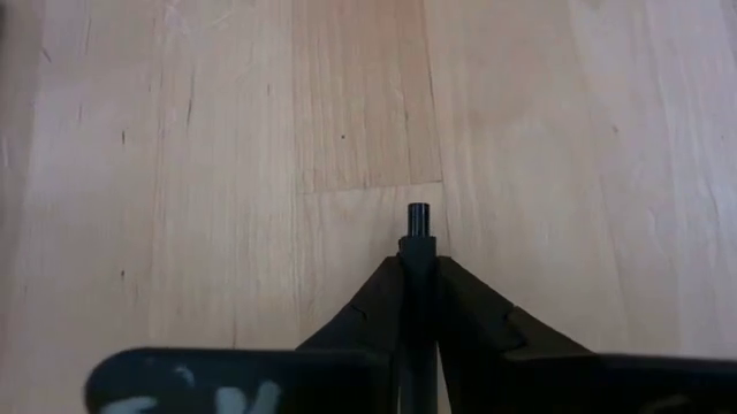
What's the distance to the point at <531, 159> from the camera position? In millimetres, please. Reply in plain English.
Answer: Roughly 113 millimeters.
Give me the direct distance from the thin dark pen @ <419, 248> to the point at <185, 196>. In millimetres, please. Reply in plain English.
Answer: The distance is about 77 millimeters.
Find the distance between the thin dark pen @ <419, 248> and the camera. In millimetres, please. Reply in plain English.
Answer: Roughly 96 millimeters.
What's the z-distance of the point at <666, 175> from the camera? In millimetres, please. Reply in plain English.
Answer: Somewhere near 110 millimeters.
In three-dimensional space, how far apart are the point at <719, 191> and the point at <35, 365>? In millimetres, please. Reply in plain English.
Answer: 211 millimeters or so.
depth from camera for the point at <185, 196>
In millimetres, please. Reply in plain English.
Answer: The point at <185, 196> sits about 120 millimeters away.
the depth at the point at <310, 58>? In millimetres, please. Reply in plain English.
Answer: Its depth is about 125 millimeters.
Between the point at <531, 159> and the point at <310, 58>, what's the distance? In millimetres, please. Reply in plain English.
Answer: The distance is about 79 millimeters.
